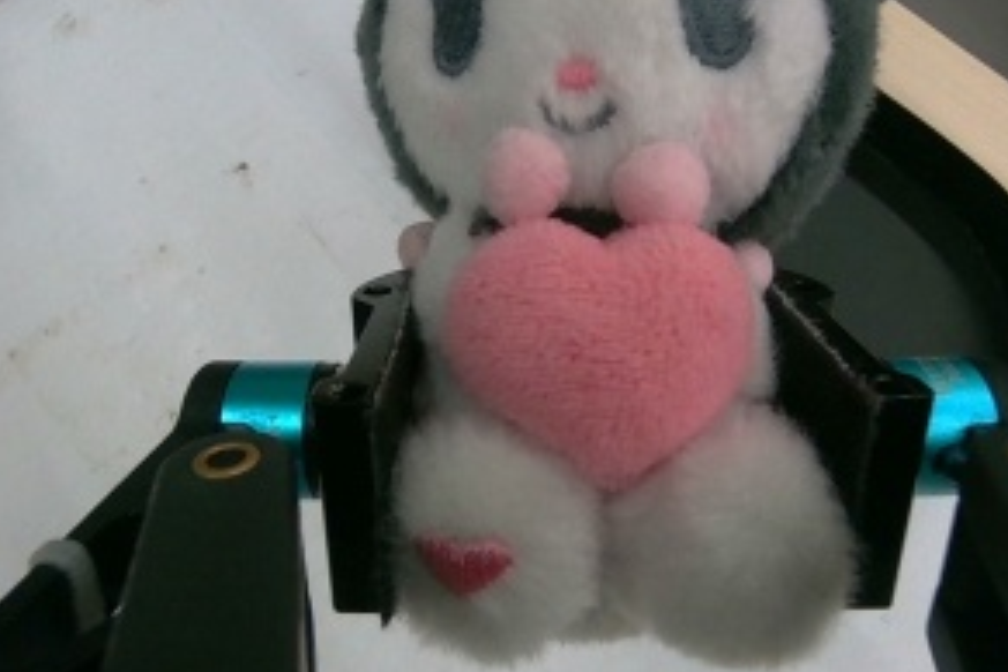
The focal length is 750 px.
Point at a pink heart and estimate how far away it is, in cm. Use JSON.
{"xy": [594, 323], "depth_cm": 7.4}
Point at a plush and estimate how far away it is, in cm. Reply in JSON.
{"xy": [621, 29], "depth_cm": 7.6}
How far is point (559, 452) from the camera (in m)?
0.078
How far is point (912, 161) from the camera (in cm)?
32.8
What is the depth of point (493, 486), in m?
0.077
